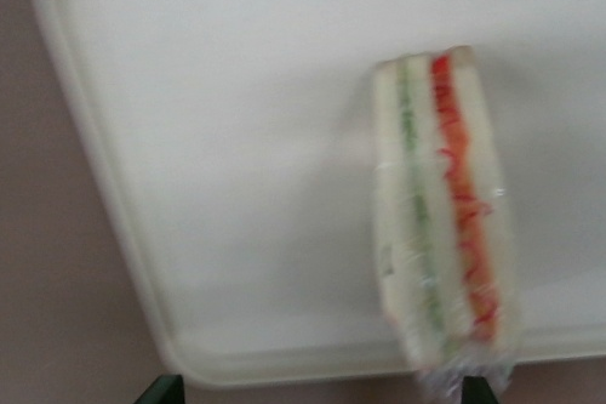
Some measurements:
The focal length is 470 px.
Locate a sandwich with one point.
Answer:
[445, 205]
